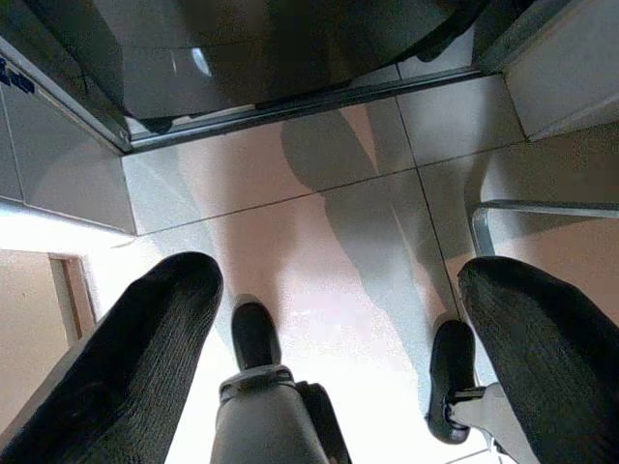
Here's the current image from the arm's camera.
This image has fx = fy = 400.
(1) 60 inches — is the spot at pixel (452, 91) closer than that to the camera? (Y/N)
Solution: Y
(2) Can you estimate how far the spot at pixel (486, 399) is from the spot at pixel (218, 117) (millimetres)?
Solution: 561 millimetres
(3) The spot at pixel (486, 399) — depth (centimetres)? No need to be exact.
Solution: 49 centimetres
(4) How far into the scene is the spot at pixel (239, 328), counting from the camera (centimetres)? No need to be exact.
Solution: 60 centimetres
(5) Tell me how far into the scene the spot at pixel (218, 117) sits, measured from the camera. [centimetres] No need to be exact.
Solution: 63 centimetres
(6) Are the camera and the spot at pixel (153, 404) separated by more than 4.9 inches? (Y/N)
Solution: N
